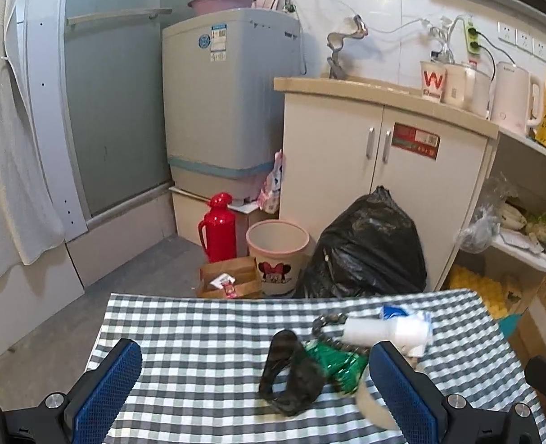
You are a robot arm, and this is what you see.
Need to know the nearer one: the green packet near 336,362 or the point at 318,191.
Looks like the green packet near 336,362.
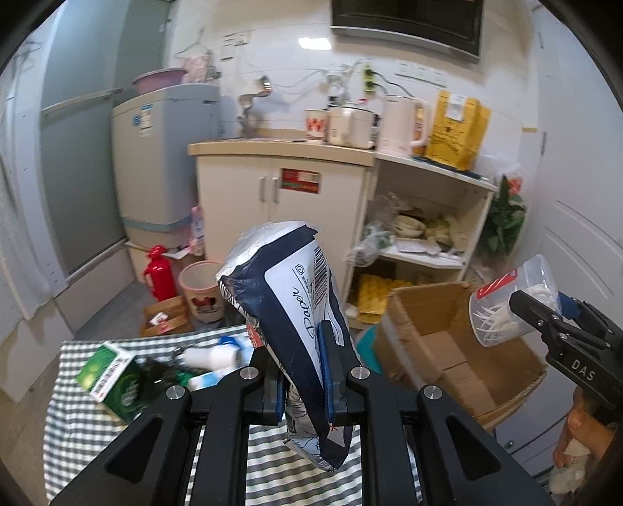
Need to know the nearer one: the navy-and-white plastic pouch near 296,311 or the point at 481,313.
Looks like the navy-and-white plastic pouch near 296,311.
